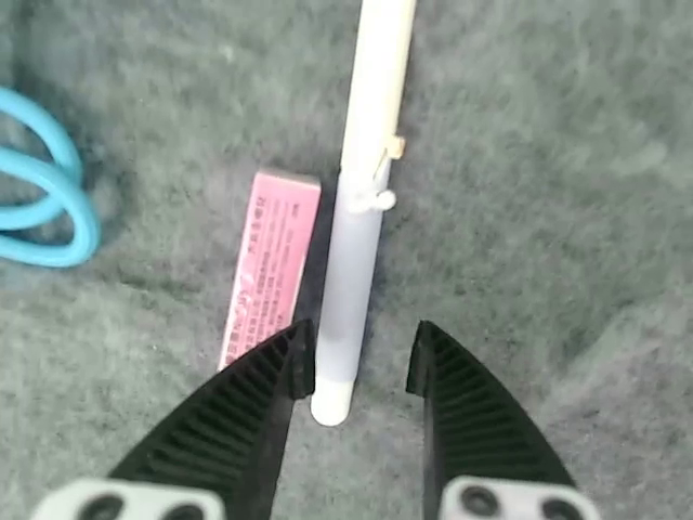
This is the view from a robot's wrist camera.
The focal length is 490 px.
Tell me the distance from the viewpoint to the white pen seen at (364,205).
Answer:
122 mm
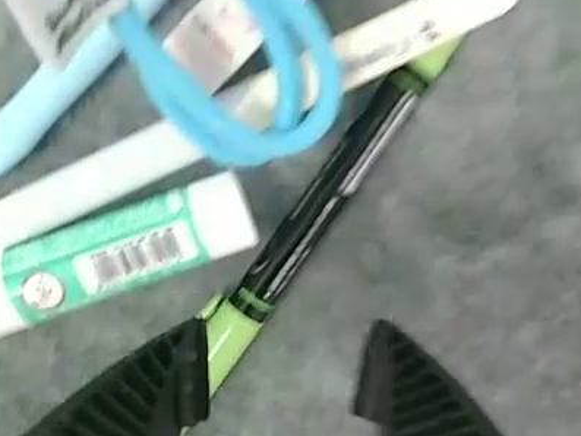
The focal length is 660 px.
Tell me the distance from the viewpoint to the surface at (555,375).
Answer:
191 mm
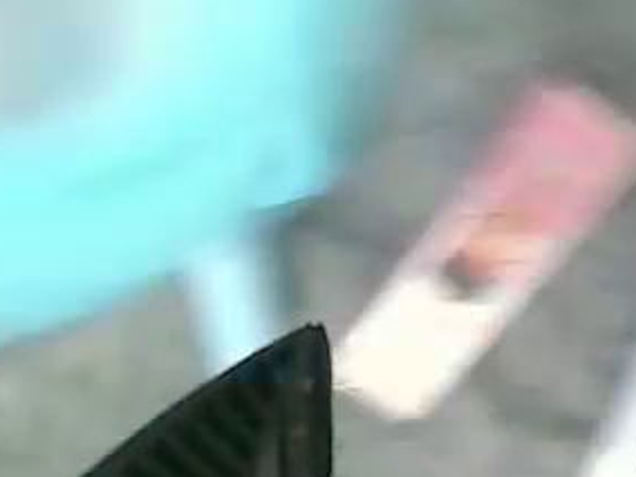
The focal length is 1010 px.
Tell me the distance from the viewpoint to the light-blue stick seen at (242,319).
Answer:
174 mm
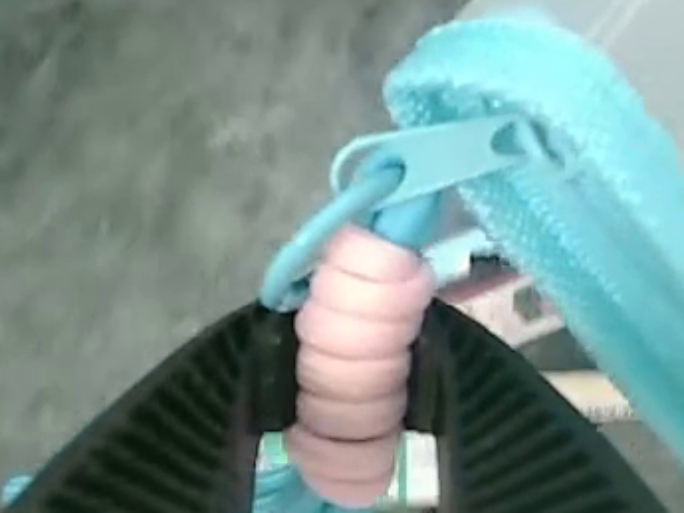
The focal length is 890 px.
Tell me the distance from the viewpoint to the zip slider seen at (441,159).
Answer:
110 mm
